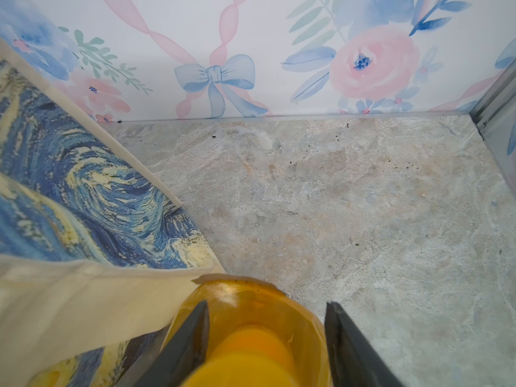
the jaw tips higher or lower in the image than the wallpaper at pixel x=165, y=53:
Lower.
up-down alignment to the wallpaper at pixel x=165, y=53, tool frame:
Up 10.8cm.
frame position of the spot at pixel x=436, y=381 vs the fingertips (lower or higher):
Lower.
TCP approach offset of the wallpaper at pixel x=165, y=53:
36.7cm.
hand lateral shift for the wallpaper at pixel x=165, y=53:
Left 18.4cm.
